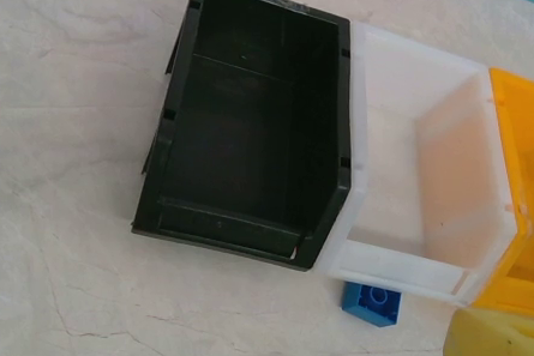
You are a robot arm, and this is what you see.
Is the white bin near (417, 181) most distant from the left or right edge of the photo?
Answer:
left
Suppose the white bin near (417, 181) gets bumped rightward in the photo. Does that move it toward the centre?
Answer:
no
